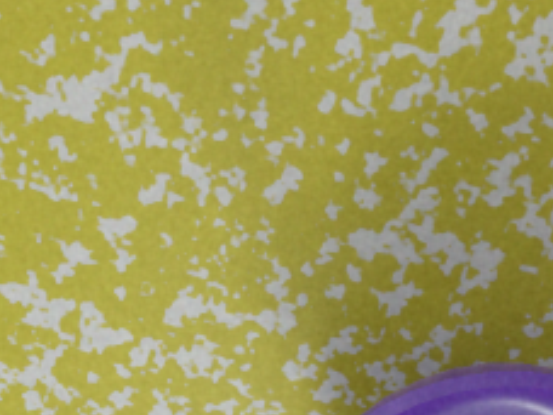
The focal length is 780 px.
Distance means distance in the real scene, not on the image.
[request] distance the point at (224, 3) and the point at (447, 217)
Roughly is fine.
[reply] Close to 6 cm.
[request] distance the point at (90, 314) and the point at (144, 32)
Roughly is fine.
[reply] Close to 6 cm.
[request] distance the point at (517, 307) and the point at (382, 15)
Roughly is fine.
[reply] Close to 6 cm.
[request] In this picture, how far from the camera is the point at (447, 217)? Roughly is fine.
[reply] Close to 15 cm.
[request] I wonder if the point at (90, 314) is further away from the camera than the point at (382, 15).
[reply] Yes
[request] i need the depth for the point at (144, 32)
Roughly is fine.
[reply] I'd estimate 15 cm.
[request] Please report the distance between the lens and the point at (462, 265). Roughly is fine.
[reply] 15 cm, roughly.
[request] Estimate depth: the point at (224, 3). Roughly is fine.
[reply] The point at (224, 3) sits about 14 cm away.
